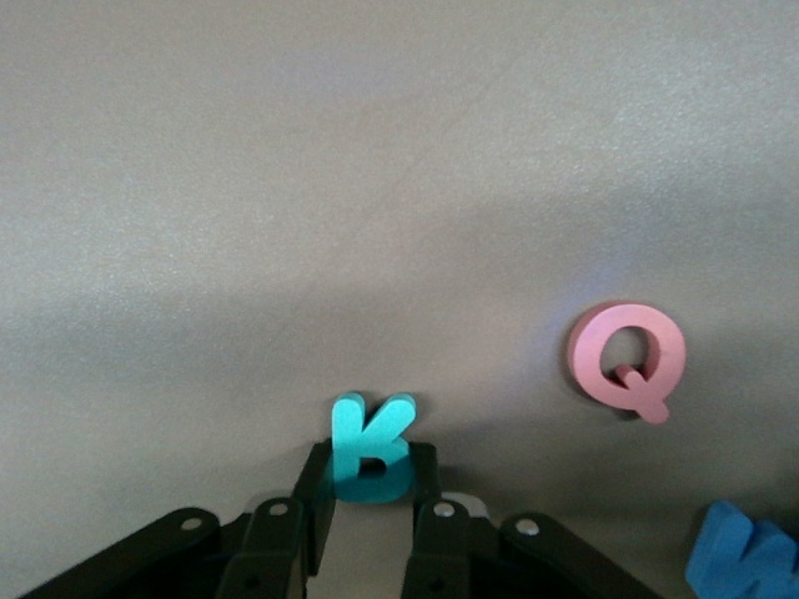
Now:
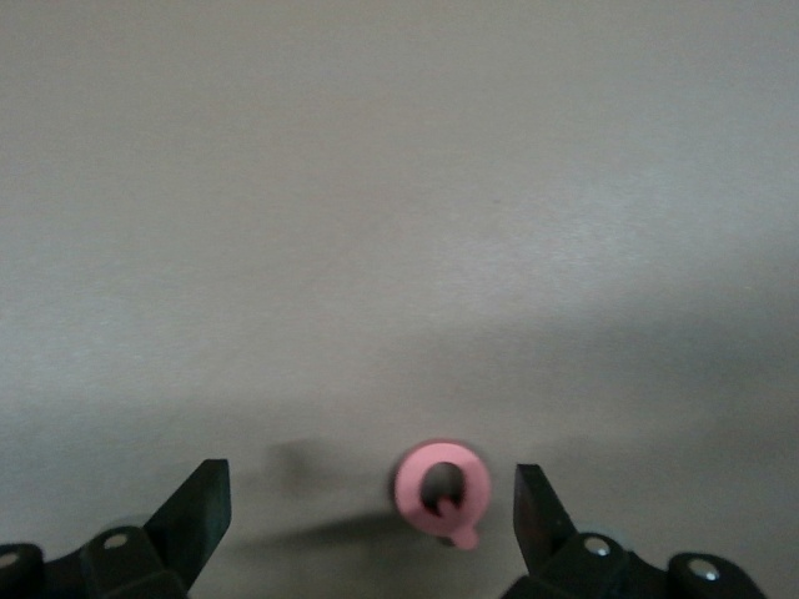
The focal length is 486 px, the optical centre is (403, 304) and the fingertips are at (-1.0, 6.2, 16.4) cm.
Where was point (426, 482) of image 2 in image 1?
[607, 350]
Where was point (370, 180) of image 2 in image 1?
out of view
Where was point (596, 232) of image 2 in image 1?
out of view
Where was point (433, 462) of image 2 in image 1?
[618, 326]
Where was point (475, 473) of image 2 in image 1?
[668, 338]
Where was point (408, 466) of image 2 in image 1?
[588, 330]
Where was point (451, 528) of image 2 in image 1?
[638, 400]
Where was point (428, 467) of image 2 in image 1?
[612, 332]
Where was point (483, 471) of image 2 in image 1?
[678, 335]
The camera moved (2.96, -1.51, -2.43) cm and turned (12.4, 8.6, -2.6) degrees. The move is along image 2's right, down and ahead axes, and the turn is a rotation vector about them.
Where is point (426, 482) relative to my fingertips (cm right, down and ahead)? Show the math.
Same point in image 1: (607, 350)
Lens distortion: small
Without the rotation = (607, 350) rotated by (-12.4, -8.6, 2.6) degrees = (528, 463)
Disparity in x = 528 - 426 = 102 px
Pixels from centre = 528 - 403 = 125 px
Depth = (focal length × move right - pixels from centre × move ahead) / disparity = (486 × 2.96 - 125 × (-2.43)) / 102 = (1438.56 - (-303.75)) / 102 = 1742.31 / 102 = 17.1 cm
Right of the camera = (x - centre x) × depth / focal length = (426 - 403) × 17.1 / 486 = 0.8 cm
Down from the camera = (y - centre y) × depth / focal length = (482 - 304) × 17.1 / 486 = 6.3 cm
Offset = (right, down, depth) - fingertips = (0.8, 6.3, 17.1) - (-1.0, 6.2, 16.4) = (1.8, 0.1, 0.7) cm
Would the fingertips close on that exact spot? maybe
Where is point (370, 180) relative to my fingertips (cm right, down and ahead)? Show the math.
Same point in image 1: out of view, so can't triangulate
Depth ≈ 18.2 cm
Right of the camera = (x - centre x) × depth / focal length = (370 - 403) × 18.2 / 486 = -1.2 cm
Down from the camera = (y - centre y) × depth / focal length = (180 - 304) × 18.2 / 486 = -4.6 cm
Offset = (right, down, depth) - fingertips = (-1.2, -4.6, 18.2) - (-1.0, 6.2, 16.4) = (-0.2, -10.8, 1.8) cm
Would the fingertips close on that exact spot? no
